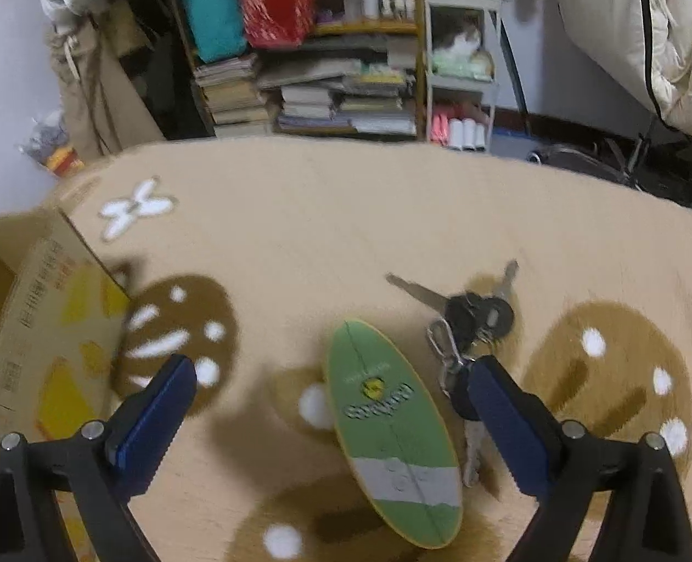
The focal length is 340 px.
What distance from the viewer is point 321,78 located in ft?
2.73

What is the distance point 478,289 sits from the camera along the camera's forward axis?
0.22 meters

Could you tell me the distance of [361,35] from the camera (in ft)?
2.42

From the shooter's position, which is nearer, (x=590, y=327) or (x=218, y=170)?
(x=590, y=327)

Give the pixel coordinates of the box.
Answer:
(37,326)

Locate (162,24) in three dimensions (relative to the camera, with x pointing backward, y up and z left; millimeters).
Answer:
(-738, 826, 590)

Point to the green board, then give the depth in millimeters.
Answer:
(391,432), 166 millimeters

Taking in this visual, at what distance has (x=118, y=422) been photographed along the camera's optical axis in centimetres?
6.7

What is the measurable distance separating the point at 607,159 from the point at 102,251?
130.7 cm

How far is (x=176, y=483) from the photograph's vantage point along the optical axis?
0.15 m

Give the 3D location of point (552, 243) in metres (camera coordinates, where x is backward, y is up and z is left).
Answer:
(-0.234, 0.028, -0.166)

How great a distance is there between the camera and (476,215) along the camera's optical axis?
0.26 m

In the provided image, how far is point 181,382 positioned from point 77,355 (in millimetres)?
133

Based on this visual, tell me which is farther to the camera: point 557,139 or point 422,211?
point 557,139

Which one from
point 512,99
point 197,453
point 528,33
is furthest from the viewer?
point 512,99

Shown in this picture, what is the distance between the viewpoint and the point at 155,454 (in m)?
0.07

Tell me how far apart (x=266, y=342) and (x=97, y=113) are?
1.05 meters

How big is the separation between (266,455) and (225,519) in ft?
0.15

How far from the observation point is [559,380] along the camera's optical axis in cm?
17.1

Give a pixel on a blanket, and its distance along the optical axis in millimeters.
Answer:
(333, 226), 260 millimeters
